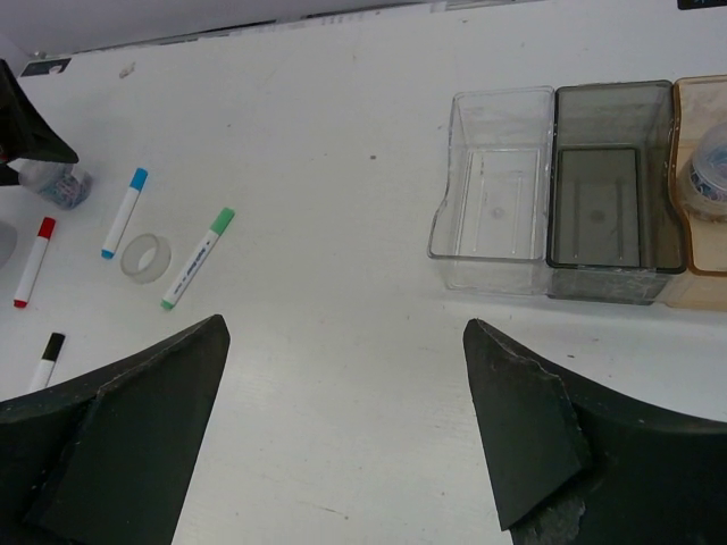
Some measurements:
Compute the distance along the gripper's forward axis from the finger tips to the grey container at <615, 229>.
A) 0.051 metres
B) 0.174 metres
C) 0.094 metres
B)
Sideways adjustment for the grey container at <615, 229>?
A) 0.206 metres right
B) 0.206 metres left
A)
